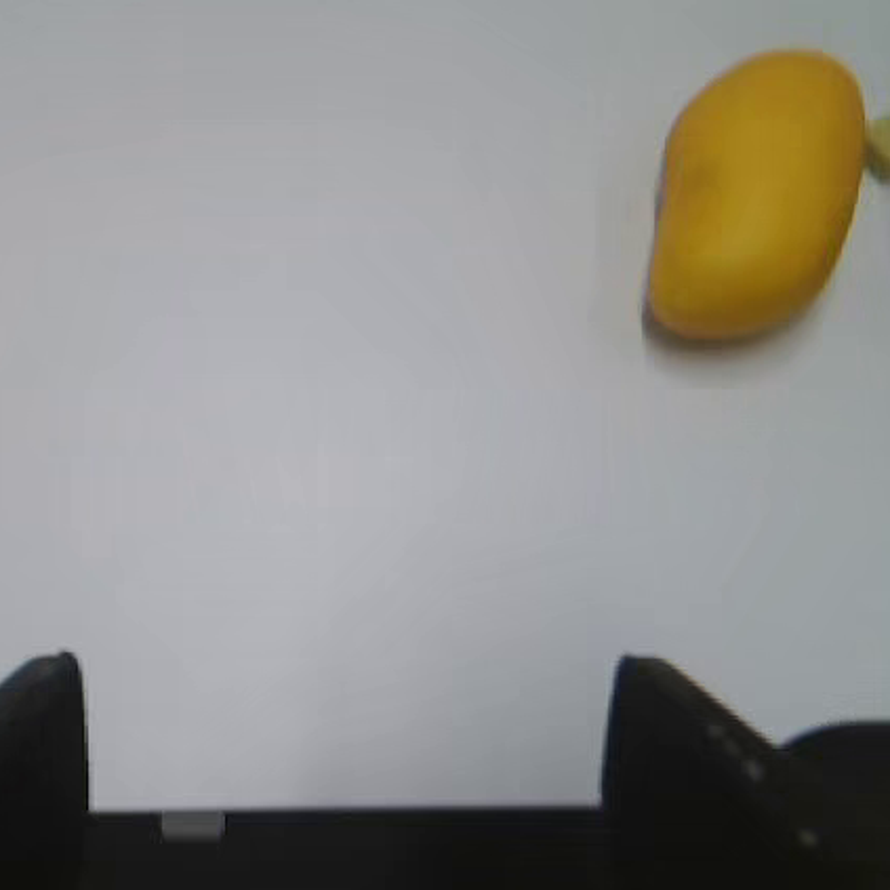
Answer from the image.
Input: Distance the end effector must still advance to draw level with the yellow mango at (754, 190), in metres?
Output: approx. 0.242 metres
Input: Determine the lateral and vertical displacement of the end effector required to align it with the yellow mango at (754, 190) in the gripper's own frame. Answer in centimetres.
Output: right by 13.6 centimetres and up by 3.2 centimetres
